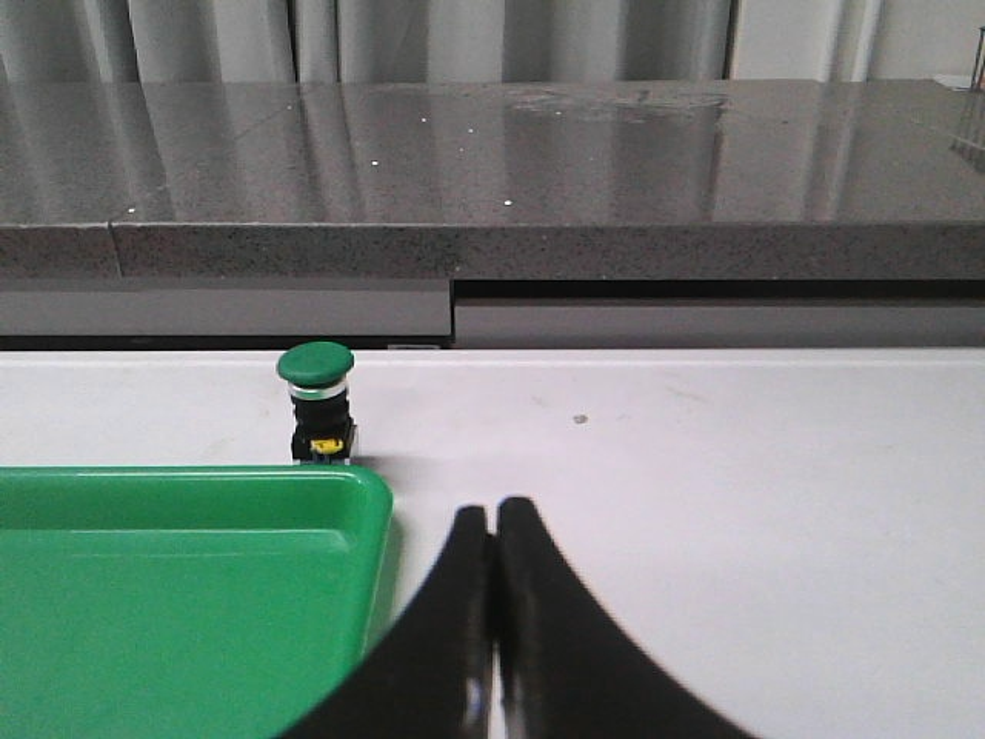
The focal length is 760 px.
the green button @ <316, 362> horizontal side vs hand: Left.
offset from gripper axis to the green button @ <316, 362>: 9.1 cm to the left / 6.9 cm down.
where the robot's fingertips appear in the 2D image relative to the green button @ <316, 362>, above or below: Below.
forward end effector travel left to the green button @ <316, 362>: 25.8 cm.
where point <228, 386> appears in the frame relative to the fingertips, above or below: Above.
